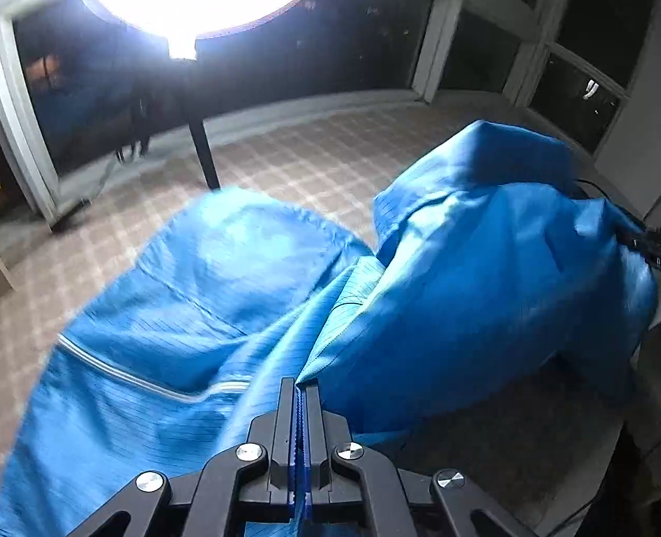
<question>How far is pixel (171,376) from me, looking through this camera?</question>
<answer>220 mm.</answer>
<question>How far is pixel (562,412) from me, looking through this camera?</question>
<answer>265 mm.</answer>
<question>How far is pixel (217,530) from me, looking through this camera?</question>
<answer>43 mm.</answer>
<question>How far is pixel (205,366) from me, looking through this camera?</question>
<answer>224 mm.</answer>
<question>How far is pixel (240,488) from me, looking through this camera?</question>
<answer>61 mm.</answer>
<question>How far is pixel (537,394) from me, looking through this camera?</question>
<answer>278 mm.</answer>
